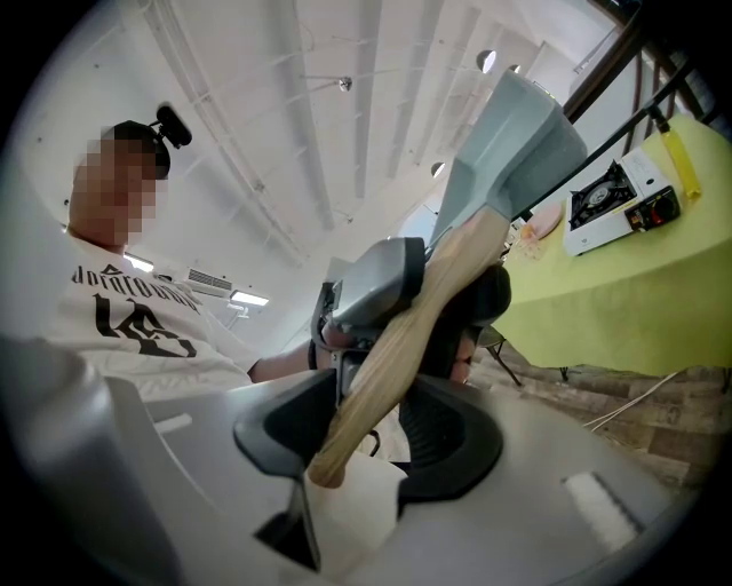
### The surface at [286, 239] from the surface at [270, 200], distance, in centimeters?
97.7 centimeters

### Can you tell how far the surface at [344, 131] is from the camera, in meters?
2.736 meters

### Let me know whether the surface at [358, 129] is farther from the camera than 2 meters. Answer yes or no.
Yes

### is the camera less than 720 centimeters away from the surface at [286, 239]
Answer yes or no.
Yes

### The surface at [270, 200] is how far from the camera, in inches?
97.7 inches

